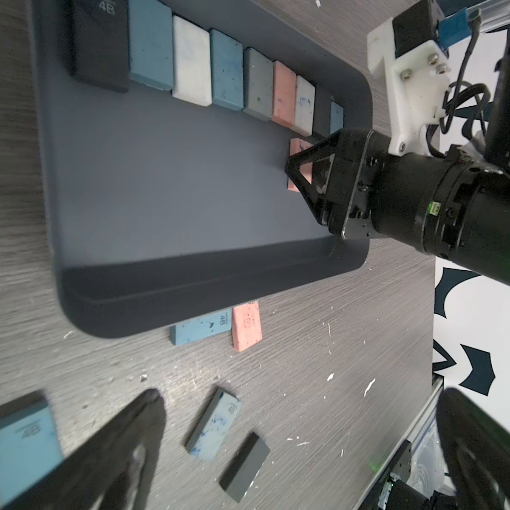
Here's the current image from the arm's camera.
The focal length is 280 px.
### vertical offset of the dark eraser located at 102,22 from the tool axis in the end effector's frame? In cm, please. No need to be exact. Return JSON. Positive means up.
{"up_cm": 12}

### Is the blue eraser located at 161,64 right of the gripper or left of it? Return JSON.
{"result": "left"}

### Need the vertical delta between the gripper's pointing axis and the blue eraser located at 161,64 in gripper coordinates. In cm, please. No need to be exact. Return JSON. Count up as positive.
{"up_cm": 10}

